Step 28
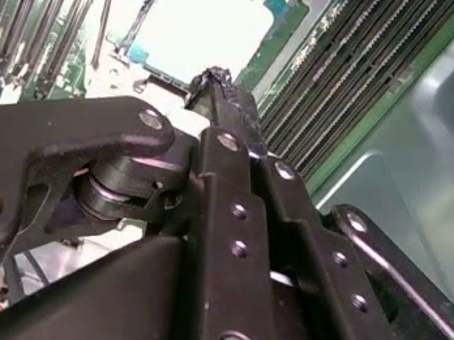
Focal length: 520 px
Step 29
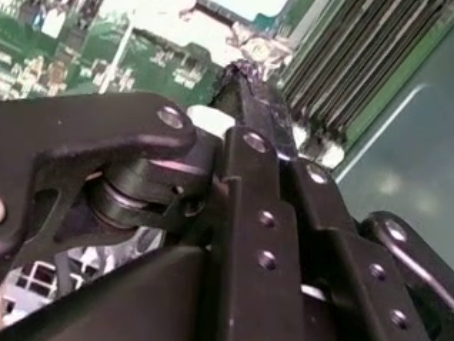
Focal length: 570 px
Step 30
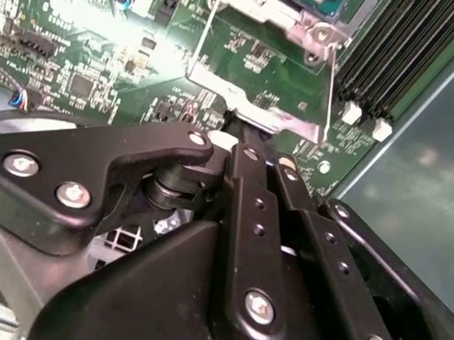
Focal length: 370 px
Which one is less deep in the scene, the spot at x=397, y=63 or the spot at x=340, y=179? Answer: The spot at x=397, y=63
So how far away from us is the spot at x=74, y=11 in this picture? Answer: 17 cm
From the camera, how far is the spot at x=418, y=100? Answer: 20 cm
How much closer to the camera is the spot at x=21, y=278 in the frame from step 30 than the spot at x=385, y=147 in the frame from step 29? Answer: 19 cm
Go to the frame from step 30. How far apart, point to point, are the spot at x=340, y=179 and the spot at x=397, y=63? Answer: 8 cm
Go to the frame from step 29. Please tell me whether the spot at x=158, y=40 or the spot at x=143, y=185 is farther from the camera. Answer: The spot at x=158, y=40
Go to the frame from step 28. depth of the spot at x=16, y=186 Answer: 7 cm
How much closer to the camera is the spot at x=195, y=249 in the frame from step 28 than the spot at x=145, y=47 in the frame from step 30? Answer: 10 cm
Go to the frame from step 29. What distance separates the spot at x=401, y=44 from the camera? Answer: 24 cm
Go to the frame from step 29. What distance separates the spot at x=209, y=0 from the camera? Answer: 23 cm
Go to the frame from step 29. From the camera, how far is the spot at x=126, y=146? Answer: 10 cm
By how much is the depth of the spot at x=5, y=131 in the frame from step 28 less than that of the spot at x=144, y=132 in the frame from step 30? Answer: 2 cm
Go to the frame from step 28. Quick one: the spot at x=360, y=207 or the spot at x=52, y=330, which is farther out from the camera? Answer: The spot at x=360, y=207
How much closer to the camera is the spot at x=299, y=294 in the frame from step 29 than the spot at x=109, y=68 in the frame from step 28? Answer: 13 cm
